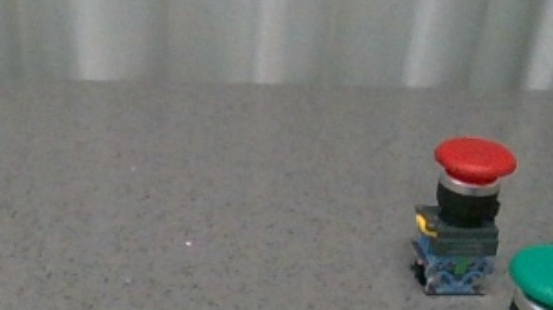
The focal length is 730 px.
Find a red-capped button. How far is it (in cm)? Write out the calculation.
Position in the image: (475, 161)
Opposite edges: (438, 161), (515, 161)
Apparent size = 515 − 438 = 77 px
Real size ≈ 3.5 cm
Depth = focal length × real size ÷ apparent size = 730 × 3.5 ÷ 77 = 33.2 cm
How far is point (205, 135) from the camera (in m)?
0.570
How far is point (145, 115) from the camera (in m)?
0.605
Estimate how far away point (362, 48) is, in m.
0.670
